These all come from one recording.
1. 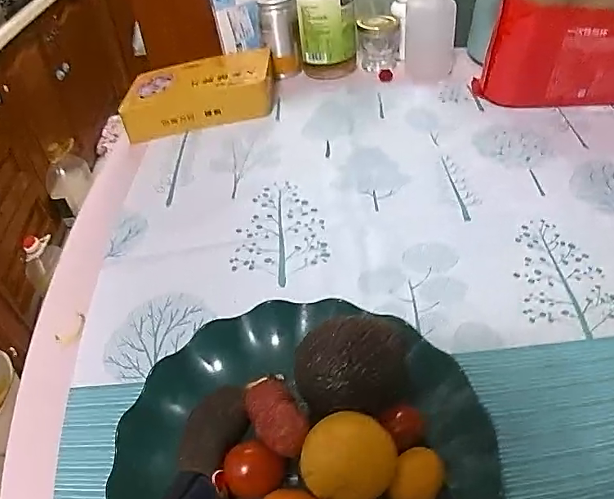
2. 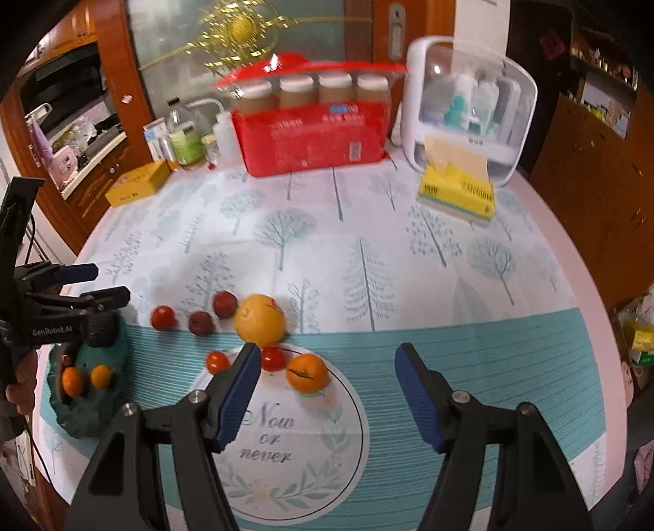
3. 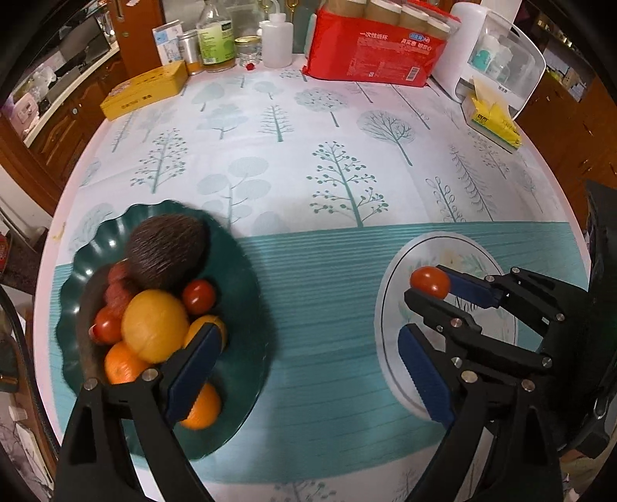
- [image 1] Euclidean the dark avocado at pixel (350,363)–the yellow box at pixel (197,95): 40.2 cm.
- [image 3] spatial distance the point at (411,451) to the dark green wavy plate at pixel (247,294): 20.7 cm.
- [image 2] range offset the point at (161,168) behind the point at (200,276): 15.5 cm.
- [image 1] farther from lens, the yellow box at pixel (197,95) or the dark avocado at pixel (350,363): The yellow box.
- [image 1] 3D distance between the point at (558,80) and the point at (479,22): 15.2 cm.
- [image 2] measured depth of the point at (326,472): 18.7 cm.
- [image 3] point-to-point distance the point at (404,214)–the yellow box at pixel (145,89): 49.7 cm.
